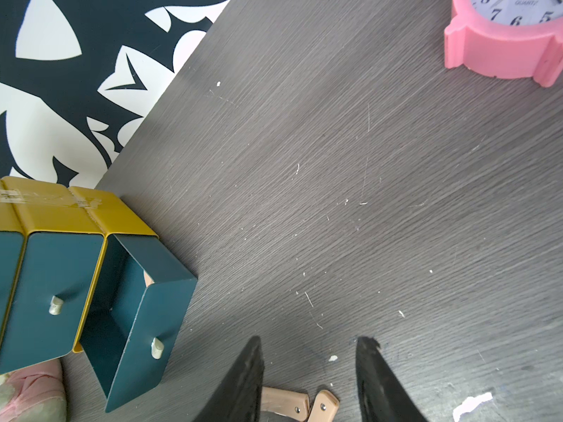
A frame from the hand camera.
What is the full left/right, up/down, forward/back move of the jaws toward the pink clock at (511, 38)? (in inches)
right by 5.0 inches / up by 4.5 inches / forward by 4.9 inches
